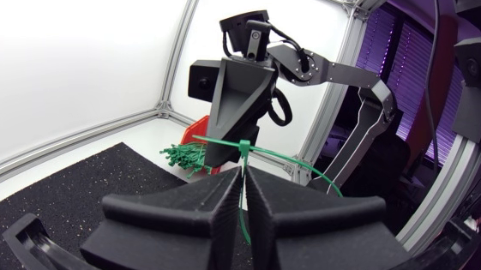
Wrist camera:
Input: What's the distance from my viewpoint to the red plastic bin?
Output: Approximately 713 millimetres
